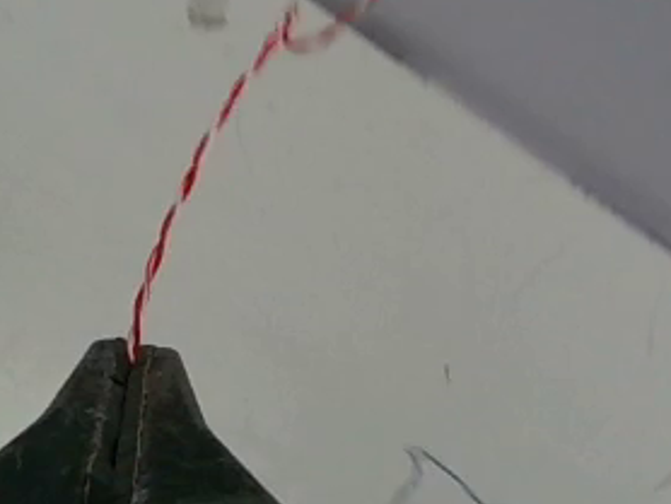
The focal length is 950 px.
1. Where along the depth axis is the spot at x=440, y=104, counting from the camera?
Roughly 65.1 centimetres
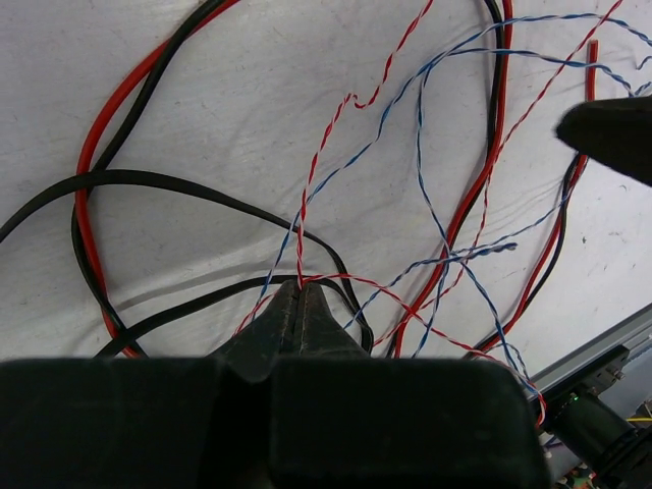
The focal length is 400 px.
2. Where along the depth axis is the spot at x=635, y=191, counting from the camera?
Roughly 29.8 centimetres
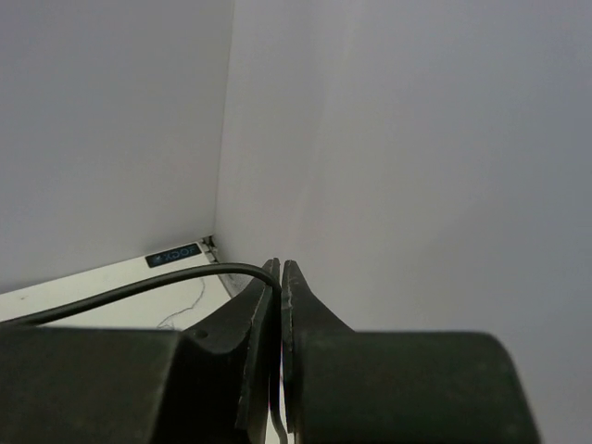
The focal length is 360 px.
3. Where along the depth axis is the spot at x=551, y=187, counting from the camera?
Roughly 24.6 centimetres
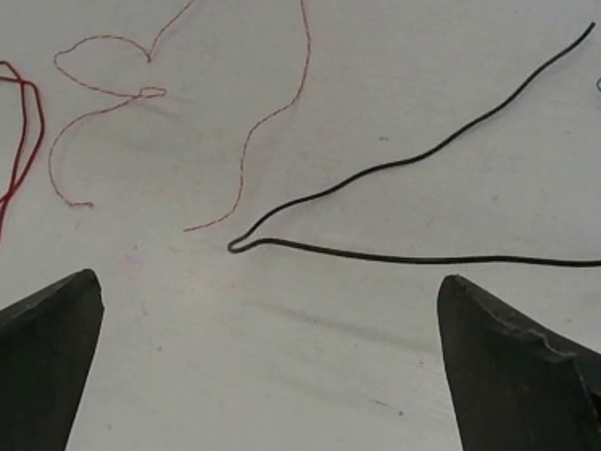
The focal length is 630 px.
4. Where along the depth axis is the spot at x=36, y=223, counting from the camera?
Roughly 56.1 centimetres
